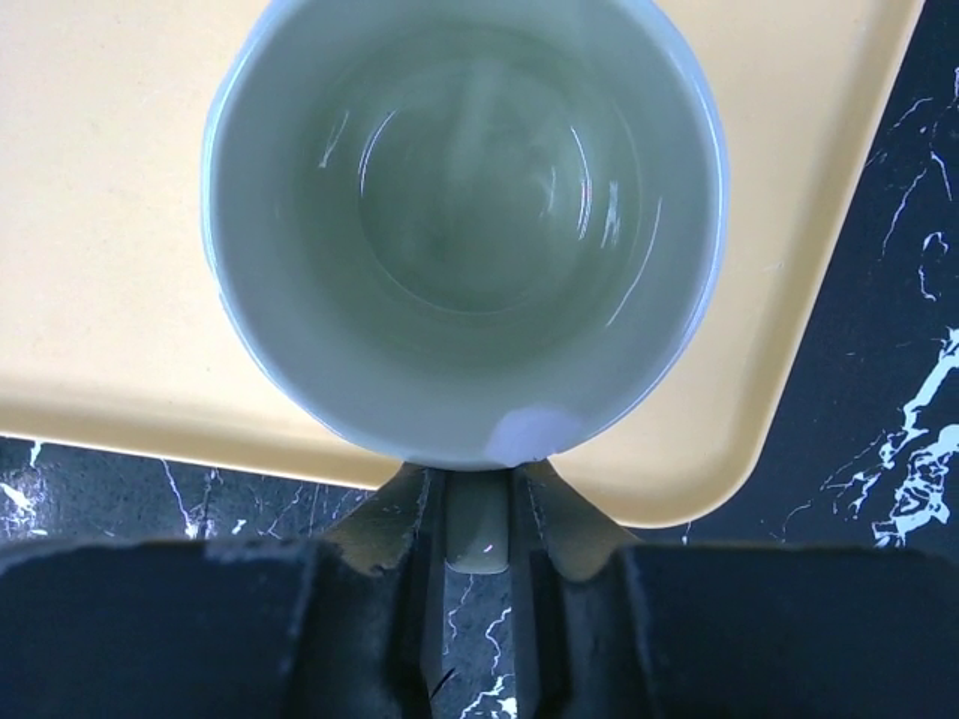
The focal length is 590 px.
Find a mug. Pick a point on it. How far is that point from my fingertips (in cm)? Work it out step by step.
Where the fingertips would meet: pixel (478, 442), depth ≈ 14.9 cm
Mug: pixel (468, 195), depth ≈ 14.6 cm
Ahead = object depth - fingertip depth = 14.6 - 14.9 = -0.3 cm
Right of the fingertips ≈ -0.2 cm
Down from the fingertips ≈ -6.2 cm
Distance = √(ahead² + right² + down²) = √((-0.3)² + (-0.2)² + (-6.2)²) = 6.2 cm
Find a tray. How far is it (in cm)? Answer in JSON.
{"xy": [122, 355], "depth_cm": 19.6}
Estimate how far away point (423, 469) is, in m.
0.112
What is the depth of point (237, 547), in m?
0.035
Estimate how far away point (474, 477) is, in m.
0.115
